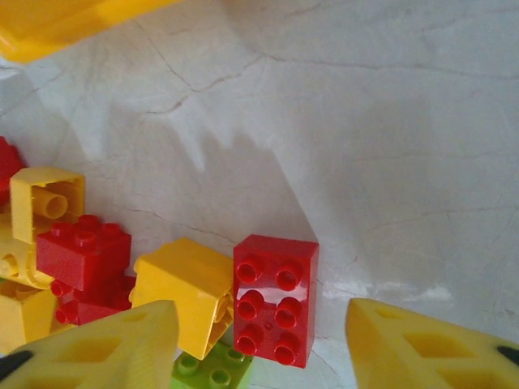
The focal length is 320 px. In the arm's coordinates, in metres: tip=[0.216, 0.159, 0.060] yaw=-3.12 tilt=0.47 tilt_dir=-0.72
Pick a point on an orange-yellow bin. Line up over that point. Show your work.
Orange-yellow bin: at (36, 27)
Spot straight below the gripper: (286, 279)
Gap right in the image ≈ -0.095 m
Gap up in the image ≈ 0.095 m
Image right, in the arm's axes = (cos(yaw), sin(yaw)) = (cos(-3.12), sin(-3.12)) = (-1.000, -0.022)
Image up, in the arm's axes = (-sin(yaw), cos(yaw)) = (0.022, -1.000)
Move = gap right × image right + gap up × image up = -0.095 × (-1.000, -0.022) + 0.095 × (0.022, -1.000) = (0.097, -0.093) m
Target = tip + move = (0.216, 0.159) + (0.097, -0.093) = (0.313, 0.066) m
Distance to move = √(0.097² + (-0.093)²) = 0.134 m
Lined up before moving (within 0.02 m)? 0.134 ≥ 0.02, so no
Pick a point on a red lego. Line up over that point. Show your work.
Red lego: at (274, 267)
Spot straight below the gripper: (286, 279)
Gap right in the image ≈ -0.005 m
Gap up in the image ≈ 0.002 m
Image right, in the arm's axes = (cos(yaw), sin(yaw)) = (cos(-3.12), sin(-3.12)) = (-1.000, -0.022)
Image up, in the arm's axes = (-sin(yaw), cos(yaw)) = (0.022, -1.000)
Move = gap right × image right + gap up × image up = -0.005 × (-1.000, -0.022) + 0.002 × (0.022, -1.000) = (0.005, -0.002) m
Target = tip + move = (0.216, 0.159) + (0.005, -0.002) = (0.221, 0.157) m
Distance to move = √(0.005² + (-0.002)²) = 0.005 m
Lined up before moving (within 0.02 m)? 0.005 < 0.02, so yes
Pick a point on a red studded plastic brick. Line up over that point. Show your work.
Red studded plastic brick: at (85, 253)
Spot straight below the gripper: (286, 279)
Gap right in the image ≈ -0.094 m
Gap up in the image ≈ 0.001 m
Image right, in the arm's axes = (cos(yaw), sin(yaw)) = (cos(-3.12), sin(-3.12)) = (-1.000, -0.022)
Image up, in the arm's axes = (-sin(yaw), cos(yaw)) = (0.022, -1.000)
Move = gap right × image right + gap up × image up = -0.094 × (-1.000, -0.022) + 0.001 × (0.022, -1.000) = (0.094, 0.001) m
Target = tip + move = (0.216, 0.159) + (0.094, 0.001) = (0.310, 0.160) m
Distance to move = √(0.094² + 0.001²) = 0.094 m
Lined up before moving (within 0.02 m)? 0.094 ≥ 0.02, so no
